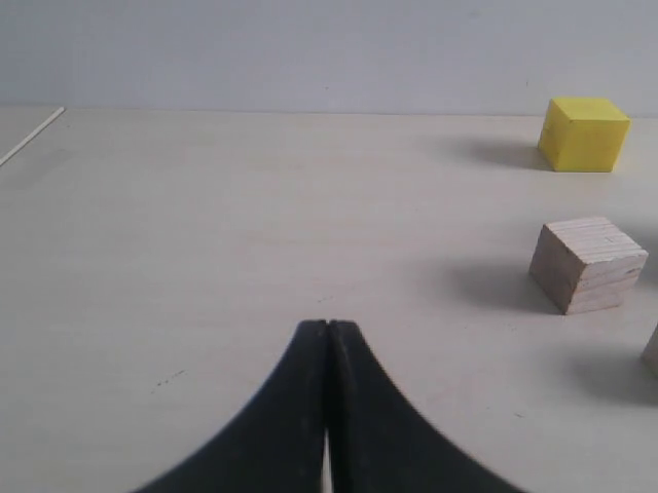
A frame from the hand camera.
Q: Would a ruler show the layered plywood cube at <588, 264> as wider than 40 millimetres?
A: Yes
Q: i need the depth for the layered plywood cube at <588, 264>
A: 13.4 inches
